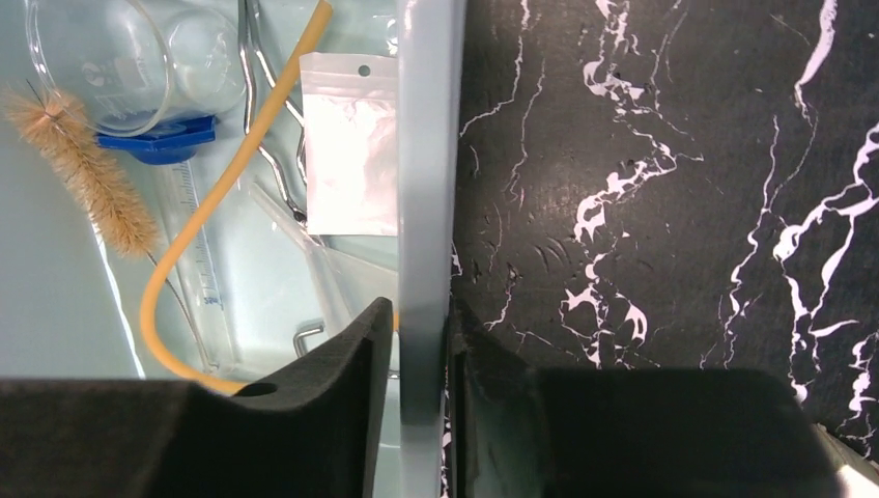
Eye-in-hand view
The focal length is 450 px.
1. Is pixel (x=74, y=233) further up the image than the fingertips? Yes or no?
Yes
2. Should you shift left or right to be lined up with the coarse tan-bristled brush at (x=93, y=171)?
left
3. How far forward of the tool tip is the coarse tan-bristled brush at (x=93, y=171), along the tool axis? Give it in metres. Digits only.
0.09
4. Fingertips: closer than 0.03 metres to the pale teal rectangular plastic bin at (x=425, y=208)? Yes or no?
No
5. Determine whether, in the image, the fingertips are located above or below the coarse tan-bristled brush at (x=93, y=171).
Below
